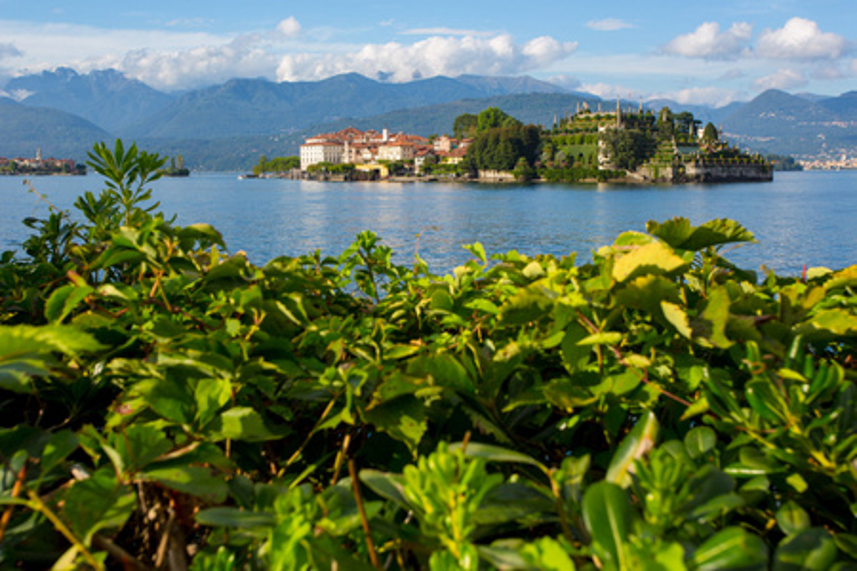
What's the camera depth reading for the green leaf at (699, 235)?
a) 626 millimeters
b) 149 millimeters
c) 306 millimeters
a)
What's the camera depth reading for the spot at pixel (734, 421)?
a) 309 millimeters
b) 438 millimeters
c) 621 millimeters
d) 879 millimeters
c)
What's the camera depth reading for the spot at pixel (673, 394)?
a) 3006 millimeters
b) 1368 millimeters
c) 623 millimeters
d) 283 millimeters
c)
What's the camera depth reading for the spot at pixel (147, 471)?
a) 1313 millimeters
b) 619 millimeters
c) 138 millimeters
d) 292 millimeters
b)
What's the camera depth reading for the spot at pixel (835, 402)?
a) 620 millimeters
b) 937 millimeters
a)
